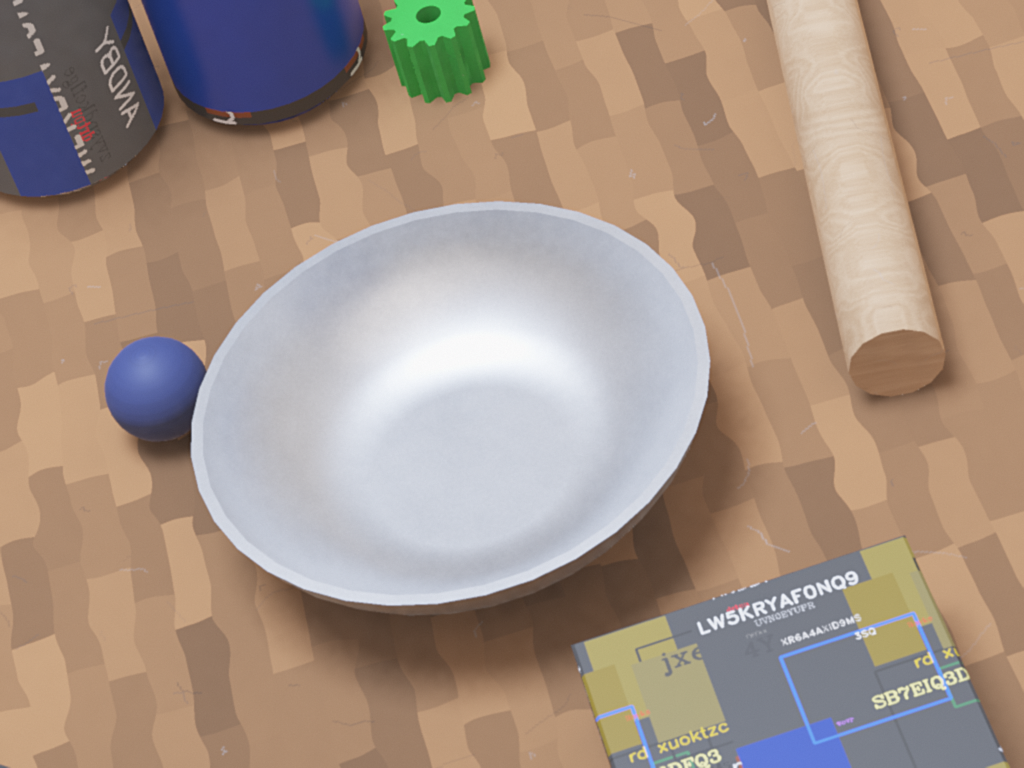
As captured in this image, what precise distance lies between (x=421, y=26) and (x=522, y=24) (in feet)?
0.130

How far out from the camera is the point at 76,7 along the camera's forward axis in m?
0.868

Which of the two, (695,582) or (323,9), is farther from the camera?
(323,9)

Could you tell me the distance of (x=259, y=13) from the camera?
87.9 centimetres

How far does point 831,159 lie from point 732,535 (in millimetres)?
112

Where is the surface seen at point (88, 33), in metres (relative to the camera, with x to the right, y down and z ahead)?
(-0.120, -0.099, 0.876)

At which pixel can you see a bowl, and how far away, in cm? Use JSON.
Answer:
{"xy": [451, 407], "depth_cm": 82.2}

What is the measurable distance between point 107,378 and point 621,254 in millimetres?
142

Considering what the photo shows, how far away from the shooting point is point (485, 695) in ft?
2.498

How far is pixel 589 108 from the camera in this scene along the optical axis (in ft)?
2.931

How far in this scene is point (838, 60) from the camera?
848 millimetres

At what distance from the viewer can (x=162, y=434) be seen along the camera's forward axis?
827mm

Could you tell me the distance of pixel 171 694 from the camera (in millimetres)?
782

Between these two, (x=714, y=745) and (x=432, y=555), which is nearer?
(x=714, y=745)

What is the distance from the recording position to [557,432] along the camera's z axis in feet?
2.651

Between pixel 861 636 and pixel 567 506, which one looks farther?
pixel 567 506

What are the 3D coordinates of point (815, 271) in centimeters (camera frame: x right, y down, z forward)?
(8.2, -3.0, 83.3)

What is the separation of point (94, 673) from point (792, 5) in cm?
27.0

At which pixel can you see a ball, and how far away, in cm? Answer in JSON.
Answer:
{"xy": [154, 388], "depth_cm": 82.0}
